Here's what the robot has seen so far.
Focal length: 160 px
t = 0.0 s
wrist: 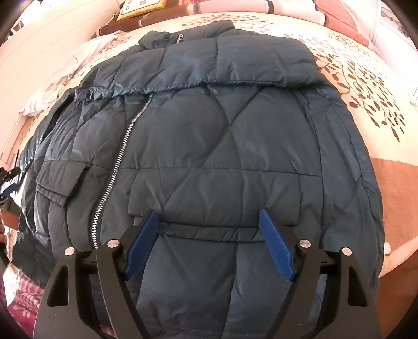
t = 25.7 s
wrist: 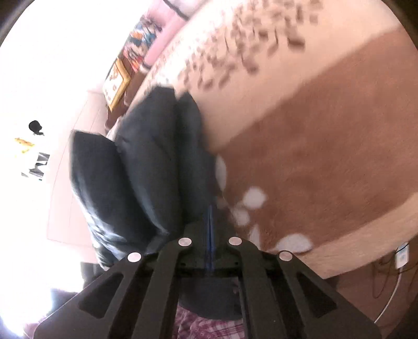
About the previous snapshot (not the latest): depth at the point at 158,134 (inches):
5.8
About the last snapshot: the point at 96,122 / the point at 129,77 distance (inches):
23.9
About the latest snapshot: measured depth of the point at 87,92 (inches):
50.4
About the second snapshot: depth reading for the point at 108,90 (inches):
41.7
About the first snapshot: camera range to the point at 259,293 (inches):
3.4
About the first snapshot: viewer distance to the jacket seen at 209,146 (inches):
5.4
